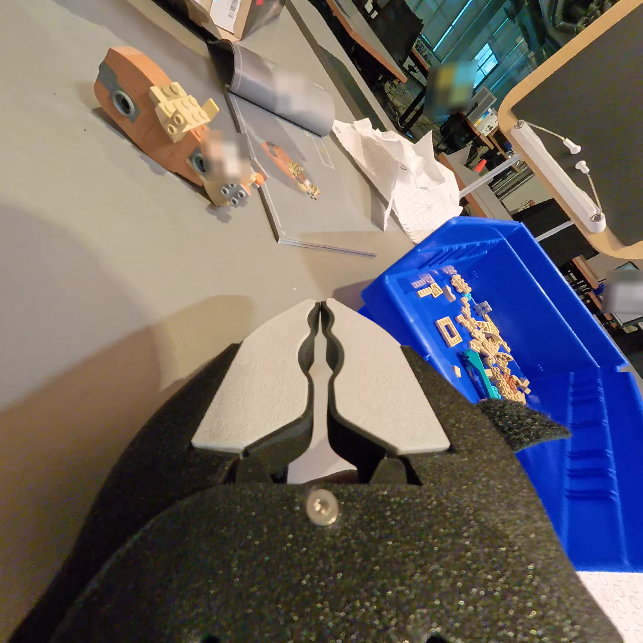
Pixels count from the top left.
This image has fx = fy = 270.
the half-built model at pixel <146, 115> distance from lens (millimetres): 164
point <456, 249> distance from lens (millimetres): 234
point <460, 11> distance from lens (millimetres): 4815
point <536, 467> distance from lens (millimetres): 228
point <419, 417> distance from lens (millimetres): 71
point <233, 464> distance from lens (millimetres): 60
